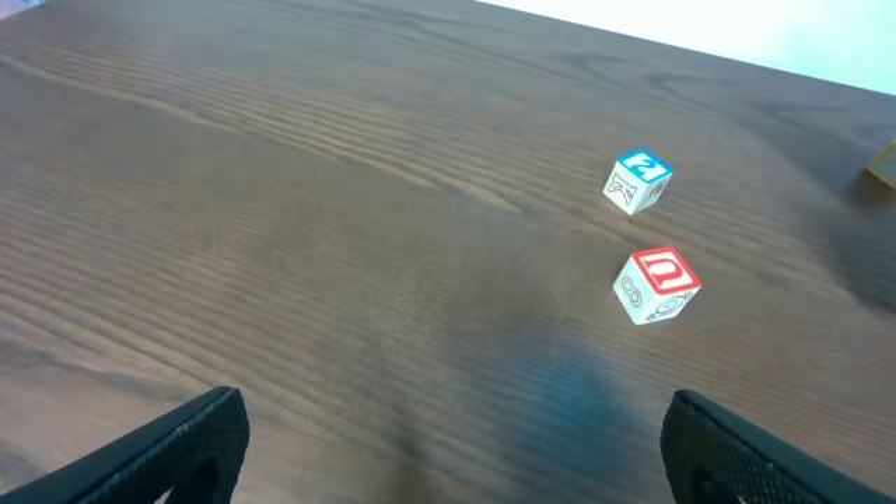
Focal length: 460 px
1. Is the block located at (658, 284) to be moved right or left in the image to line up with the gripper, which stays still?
left
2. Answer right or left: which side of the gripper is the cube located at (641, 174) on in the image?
right
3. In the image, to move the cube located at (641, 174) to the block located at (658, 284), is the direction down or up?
down
